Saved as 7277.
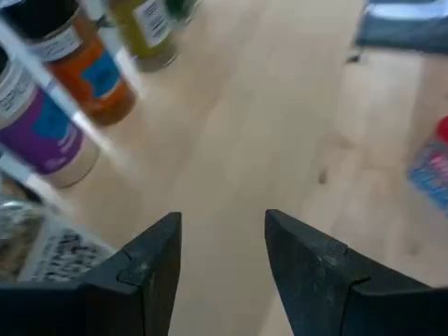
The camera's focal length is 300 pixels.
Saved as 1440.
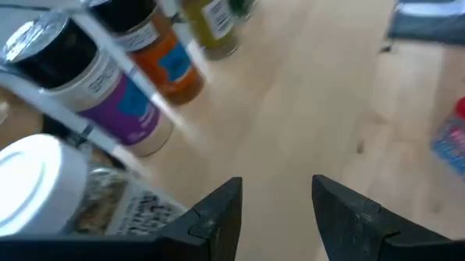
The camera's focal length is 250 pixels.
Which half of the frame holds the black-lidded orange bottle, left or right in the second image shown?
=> left
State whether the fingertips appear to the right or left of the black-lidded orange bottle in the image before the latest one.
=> right
